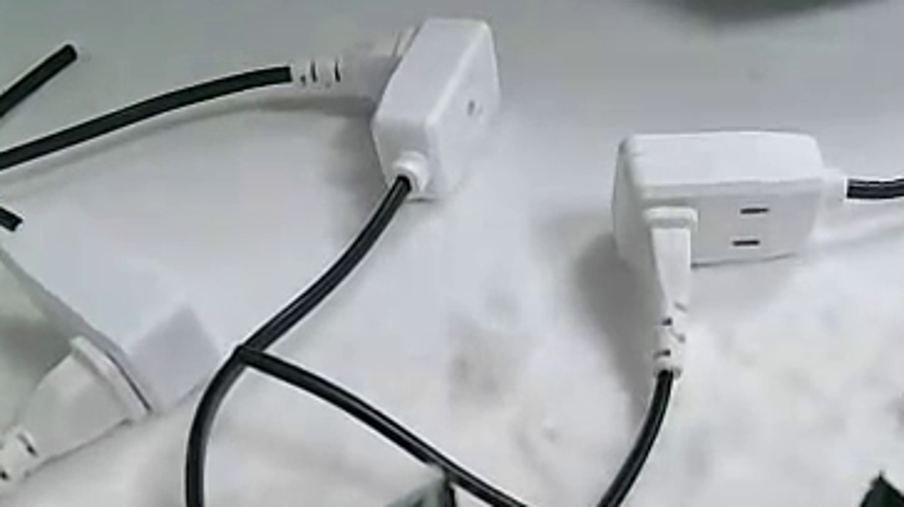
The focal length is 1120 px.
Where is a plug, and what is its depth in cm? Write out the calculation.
Pixel: (435, 115)
Opposite edges: (387, 79), (487, 129)
Apparent size = √((487 - 387)² + (129 - 79)²) = 112 px
Actual size ≈ 2.7 cm
Distance from the camera = focal length · actual size / apparent size = 1120 · 2.7 / 112 = 27.0 cm
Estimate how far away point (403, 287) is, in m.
0.24
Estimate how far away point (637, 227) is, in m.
0.23
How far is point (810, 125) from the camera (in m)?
0.27
